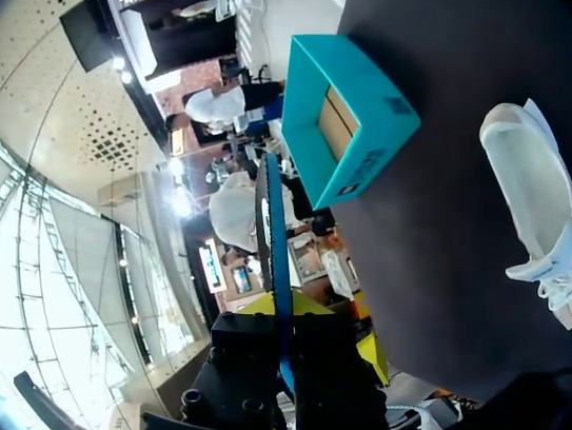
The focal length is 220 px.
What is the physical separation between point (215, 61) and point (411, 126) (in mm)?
7180

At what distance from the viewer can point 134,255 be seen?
520.2 cm

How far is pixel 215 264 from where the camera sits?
23.678 feet

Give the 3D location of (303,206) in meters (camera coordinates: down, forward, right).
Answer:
(-0.066, 1.644, 0.133)

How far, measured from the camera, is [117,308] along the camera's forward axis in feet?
12.909

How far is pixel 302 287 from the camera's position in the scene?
8.440ft

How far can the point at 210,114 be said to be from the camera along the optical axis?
1901 mm

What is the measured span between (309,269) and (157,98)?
273.03 inches

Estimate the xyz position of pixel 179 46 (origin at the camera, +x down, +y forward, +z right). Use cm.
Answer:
(-466.3, 432.2, -297.2)

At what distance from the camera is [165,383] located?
12.389 feet

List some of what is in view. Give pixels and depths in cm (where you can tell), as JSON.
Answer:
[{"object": "insole", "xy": [272, 236]}, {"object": "teal shoebox", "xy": [354, 152], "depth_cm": 35.3}]

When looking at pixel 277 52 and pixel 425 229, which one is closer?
pixel 425 229

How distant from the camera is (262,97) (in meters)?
2.009

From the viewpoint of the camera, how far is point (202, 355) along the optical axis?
5788 mm

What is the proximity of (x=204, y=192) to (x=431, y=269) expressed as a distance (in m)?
7.147

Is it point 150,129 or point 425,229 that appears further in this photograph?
point 150,129

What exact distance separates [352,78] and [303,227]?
9.487ft

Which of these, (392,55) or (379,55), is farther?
(379,55)
